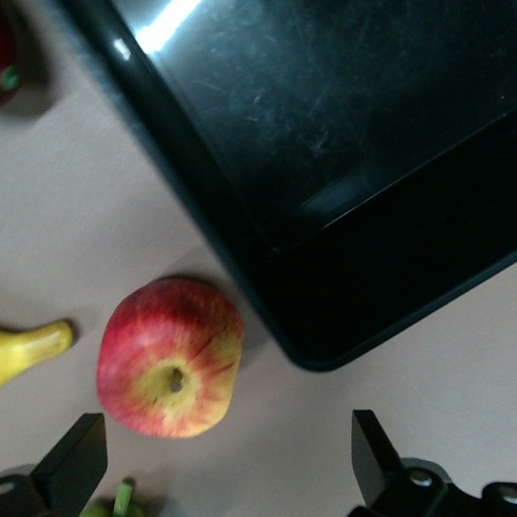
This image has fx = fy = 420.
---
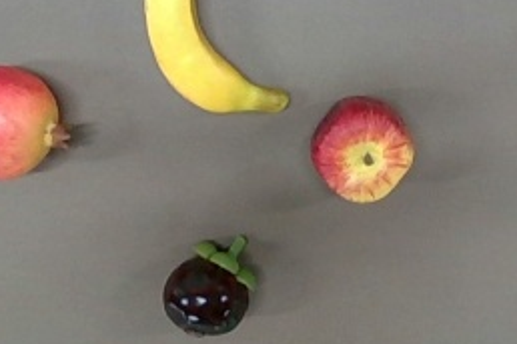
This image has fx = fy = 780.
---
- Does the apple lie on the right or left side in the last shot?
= right
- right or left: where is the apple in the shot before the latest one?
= left
